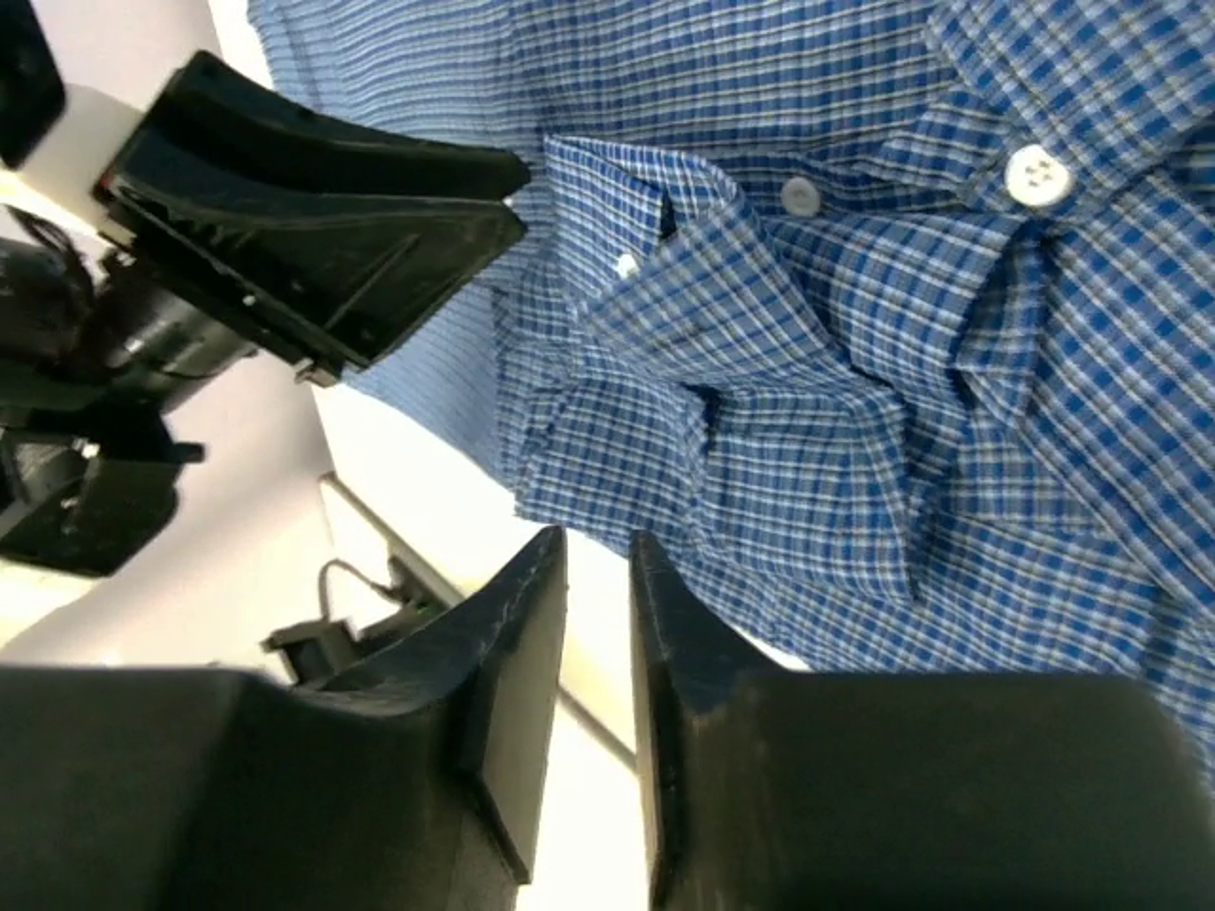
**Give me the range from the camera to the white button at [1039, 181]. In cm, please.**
~15.7 cm

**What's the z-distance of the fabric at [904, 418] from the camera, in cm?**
~20.2 cm

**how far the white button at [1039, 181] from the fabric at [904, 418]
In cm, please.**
~6.8 cm

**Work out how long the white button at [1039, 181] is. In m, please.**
~0.014 m

